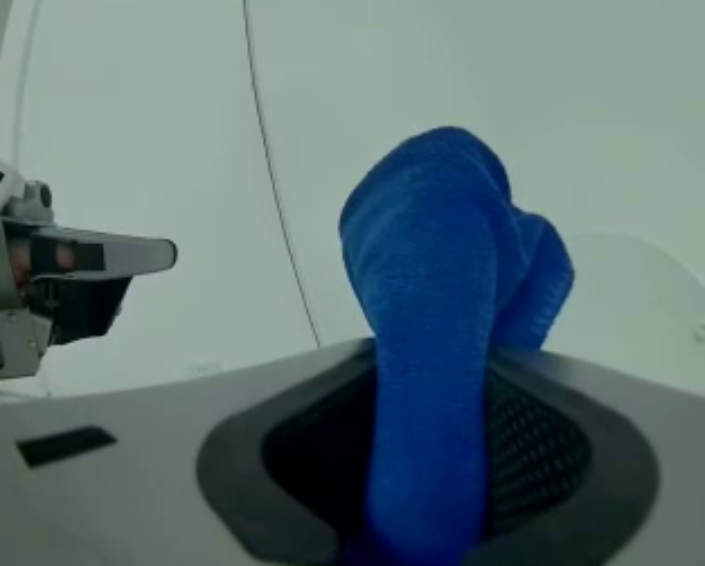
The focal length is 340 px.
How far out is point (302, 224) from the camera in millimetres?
911

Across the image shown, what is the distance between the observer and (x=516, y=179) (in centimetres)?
89.4

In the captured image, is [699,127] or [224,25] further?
[224,25]

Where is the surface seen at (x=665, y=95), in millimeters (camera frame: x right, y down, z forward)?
(554, -299, 376)

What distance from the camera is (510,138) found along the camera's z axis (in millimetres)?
877

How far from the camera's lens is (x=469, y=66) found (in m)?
0.856

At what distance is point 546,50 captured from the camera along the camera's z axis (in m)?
0.629

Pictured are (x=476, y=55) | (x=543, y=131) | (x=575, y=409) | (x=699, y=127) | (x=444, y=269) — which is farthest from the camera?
(x=476, y=55)

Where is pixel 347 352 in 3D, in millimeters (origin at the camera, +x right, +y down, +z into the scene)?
(-1, 20, 104)

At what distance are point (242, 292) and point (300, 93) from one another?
550mm

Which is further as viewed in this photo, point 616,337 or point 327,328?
point 327,328

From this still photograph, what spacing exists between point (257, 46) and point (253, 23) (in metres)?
0.070

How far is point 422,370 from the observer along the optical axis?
0.279 feet

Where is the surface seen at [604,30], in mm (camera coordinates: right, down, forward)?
(518, -501, 442)

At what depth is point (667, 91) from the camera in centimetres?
36.7

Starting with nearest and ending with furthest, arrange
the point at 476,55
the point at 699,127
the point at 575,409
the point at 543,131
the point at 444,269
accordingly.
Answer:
the point at 575,409 < the point at 444,269 < the point at 699,127 < the point at 543,131 < the point at 476,55

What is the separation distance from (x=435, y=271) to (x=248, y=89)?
91.4 cm

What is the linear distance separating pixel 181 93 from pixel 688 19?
1.148m

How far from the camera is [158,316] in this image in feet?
3.049

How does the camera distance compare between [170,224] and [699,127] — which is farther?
[170,224]

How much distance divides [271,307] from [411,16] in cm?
94.0

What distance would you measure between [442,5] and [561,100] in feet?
1.709

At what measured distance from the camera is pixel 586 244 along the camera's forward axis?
356mm
